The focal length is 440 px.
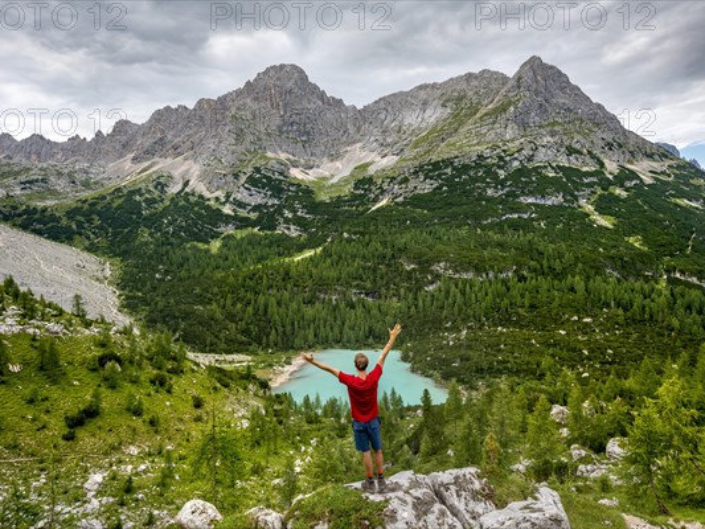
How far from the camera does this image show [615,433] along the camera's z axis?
160ft

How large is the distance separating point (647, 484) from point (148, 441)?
116 ft

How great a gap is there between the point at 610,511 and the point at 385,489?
45.3 ft

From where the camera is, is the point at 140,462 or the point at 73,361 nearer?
the point at 140,462

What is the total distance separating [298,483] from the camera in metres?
33.1

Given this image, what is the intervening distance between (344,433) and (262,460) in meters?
27.4

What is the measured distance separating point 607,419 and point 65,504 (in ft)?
164

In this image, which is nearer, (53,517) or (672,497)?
(53,517)

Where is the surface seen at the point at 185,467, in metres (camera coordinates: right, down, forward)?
(-12.17, 14.81, 31.90)

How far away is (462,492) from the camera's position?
50.7 ft

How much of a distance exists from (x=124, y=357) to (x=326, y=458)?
22.7 m

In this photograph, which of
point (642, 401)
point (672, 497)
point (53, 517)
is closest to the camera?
point (53, 517)

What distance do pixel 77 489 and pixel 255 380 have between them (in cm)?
3999

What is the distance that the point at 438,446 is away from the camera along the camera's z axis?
5067 cm

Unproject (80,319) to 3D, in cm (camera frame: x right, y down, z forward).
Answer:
(-3075, 621, 4902)

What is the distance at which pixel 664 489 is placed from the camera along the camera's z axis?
27226mm

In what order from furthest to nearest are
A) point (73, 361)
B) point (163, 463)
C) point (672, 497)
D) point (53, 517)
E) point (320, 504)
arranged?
point (73, 361), point (163, 463), point (672, 497), point (53, 517), point (320, 504)

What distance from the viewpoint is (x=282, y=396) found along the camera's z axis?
7162 cm

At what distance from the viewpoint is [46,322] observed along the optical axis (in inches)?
1670

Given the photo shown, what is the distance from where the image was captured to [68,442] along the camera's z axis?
30.9 m

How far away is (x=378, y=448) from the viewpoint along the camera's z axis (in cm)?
1394

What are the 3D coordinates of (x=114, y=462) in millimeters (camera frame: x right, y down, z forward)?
(-16660, 13835, 30455)

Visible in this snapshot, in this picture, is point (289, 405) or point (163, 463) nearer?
point (163, 463)
